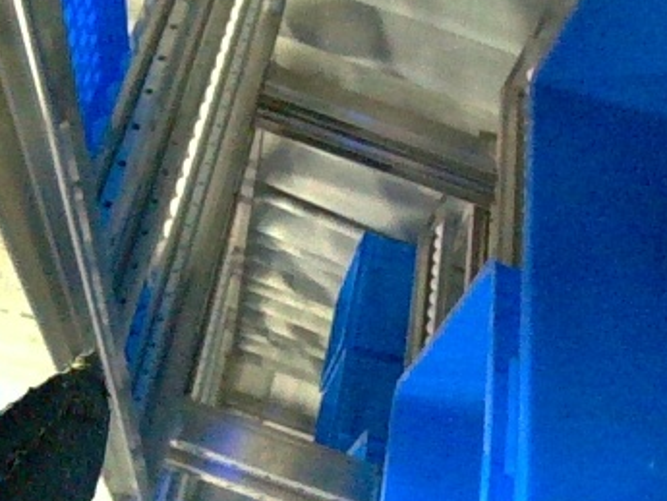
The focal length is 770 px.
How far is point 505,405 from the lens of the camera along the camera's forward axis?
2.108 ft

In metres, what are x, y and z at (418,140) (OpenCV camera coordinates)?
(0.153, -0.198, 1.369)

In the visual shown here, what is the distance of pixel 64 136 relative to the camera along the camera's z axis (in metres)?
0.27

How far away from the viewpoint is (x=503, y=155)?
51.68 inches

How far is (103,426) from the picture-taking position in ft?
0.34

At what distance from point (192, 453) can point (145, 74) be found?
1.525ft

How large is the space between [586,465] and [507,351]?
15.0cm

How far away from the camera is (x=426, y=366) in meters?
0.93

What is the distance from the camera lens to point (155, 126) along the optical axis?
0.65 metres

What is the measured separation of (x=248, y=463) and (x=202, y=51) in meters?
0.47

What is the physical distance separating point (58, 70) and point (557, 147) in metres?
0.51

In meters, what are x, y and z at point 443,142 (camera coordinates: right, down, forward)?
(0.199, -0.196, 1.376)

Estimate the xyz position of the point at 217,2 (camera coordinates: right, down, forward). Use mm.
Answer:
(-122, -262, 806)

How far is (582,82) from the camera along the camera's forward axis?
2.301ft

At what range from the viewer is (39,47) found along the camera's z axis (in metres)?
0.23

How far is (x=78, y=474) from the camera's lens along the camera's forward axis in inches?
3.67
